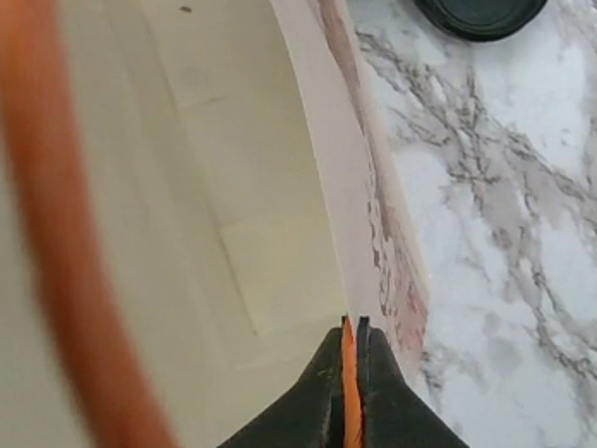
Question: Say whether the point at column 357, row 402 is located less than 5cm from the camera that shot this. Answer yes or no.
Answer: No.

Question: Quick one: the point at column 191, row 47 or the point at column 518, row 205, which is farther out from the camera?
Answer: The point at column 518, row 205 is further.

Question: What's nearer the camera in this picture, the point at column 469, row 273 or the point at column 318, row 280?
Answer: The point at column 318, row 280.

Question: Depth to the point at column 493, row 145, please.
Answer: It's 44.4cm away.

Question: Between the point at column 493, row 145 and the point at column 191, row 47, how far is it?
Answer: Around 22.9cm, point to point.

